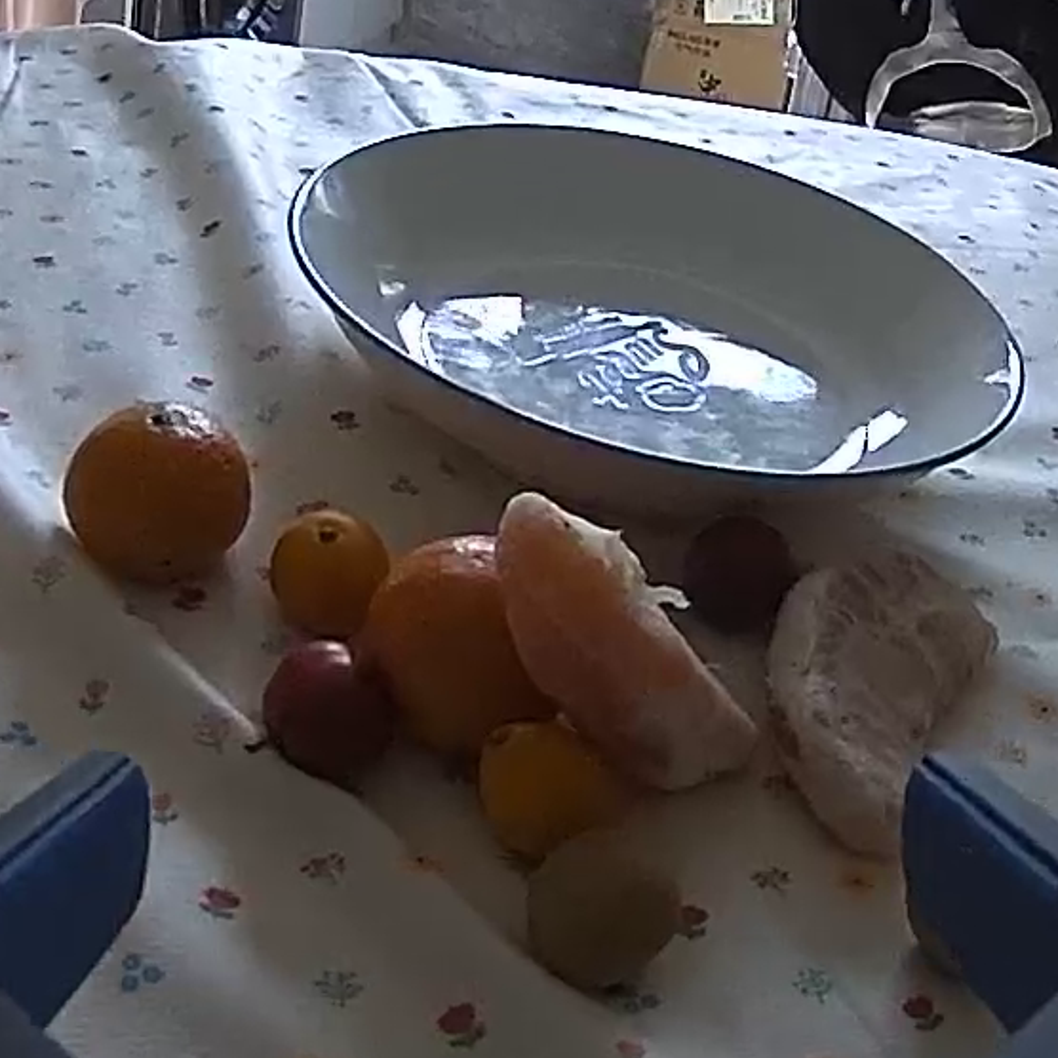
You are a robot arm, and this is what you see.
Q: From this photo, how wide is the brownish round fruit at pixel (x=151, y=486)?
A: 4.0 centimeters
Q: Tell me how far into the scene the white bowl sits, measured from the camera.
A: 42.8 centimeters
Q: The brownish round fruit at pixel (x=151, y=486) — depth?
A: 28.3 centimeters
